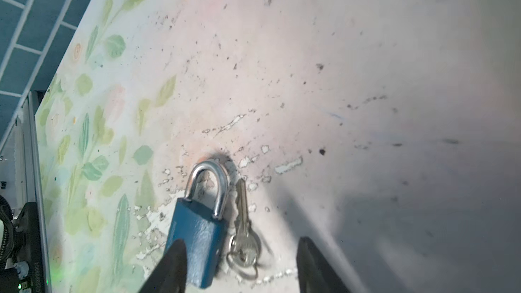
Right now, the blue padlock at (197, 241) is 1.9 in from the gripper tips.
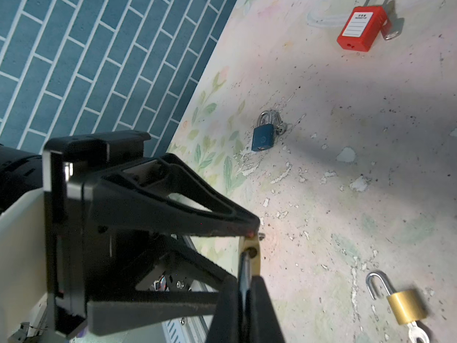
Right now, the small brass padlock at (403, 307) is 7.1 in from the gripper tips.
